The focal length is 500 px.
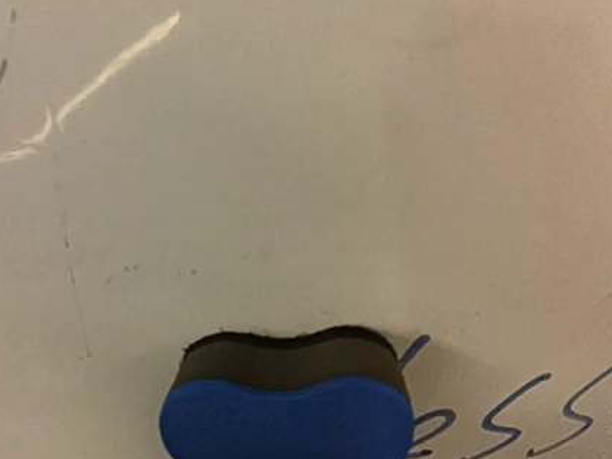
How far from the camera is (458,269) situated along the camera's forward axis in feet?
0.272

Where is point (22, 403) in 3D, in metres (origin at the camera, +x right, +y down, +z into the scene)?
(-0.061, 0.038, 0.092)

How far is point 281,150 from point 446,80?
26 millimetres

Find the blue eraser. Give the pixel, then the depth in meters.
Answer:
[287,427], 0.069 meters

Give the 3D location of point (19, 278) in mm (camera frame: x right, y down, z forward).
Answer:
(-50, 9, 77)

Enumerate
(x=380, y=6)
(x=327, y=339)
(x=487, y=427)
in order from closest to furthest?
(x=380, y=6) < (x=327, y=339) < (x=487, y=427)

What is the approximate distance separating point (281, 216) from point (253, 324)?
0.067ft

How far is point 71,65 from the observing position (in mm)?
62

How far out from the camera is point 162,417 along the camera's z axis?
7.1cm

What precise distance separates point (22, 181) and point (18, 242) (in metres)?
0.011

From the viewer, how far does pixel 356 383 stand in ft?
0.221

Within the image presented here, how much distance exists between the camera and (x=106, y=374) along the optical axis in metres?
0.089

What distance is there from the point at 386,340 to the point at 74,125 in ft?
0.206

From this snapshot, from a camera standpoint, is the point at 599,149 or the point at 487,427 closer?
the point at 599,149

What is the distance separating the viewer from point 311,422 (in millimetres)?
69

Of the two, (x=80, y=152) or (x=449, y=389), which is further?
(x=449, y=389)

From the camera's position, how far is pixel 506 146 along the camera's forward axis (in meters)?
0.073

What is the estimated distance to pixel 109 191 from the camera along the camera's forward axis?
0.236 feet
